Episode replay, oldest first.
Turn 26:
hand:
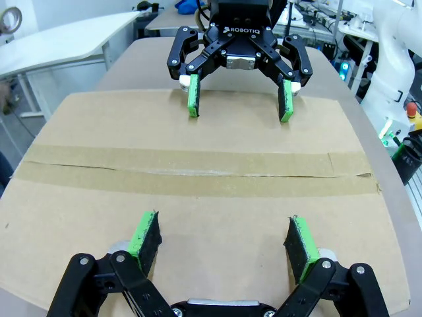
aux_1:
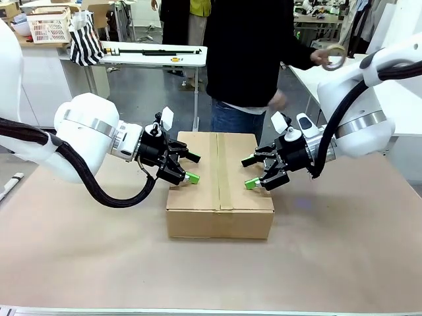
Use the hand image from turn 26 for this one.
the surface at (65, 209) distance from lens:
0.155 meters
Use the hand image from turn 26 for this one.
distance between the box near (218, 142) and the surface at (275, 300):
0.139 meters
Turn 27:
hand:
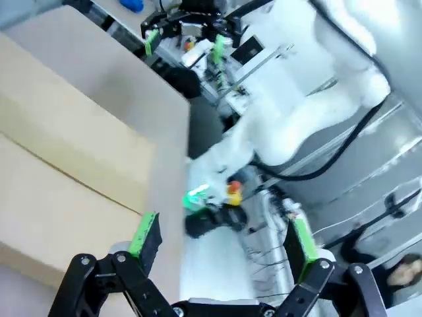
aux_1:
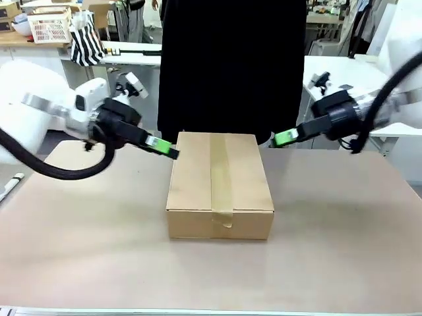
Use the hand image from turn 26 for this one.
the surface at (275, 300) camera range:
0.120 meters
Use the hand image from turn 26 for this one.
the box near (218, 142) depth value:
0.213 meters
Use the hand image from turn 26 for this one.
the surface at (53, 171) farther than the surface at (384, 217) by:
0.029 meters
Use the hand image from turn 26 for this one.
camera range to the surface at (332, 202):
0.169 meters
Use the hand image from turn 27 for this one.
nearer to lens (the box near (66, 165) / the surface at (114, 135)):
the box near (66, 165)
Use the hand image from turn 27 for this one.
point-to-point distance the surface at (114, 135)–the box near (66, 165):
0.107 meters
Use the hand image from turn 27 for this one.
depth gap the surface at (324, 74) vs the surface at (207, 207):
2.305 meters
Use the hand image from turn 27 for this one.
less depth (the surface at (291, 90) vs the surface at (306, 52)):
the surface at (291, 90)
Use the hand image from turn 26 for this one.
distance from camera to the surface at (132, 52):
0.612 meters
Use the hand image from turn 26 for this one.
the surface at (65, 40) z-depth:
0.772 meters
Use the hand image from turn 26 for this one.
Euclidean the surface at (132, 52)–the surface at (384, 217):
0.688 meters
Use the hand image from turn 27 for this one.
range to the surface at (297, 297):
0.073 meters
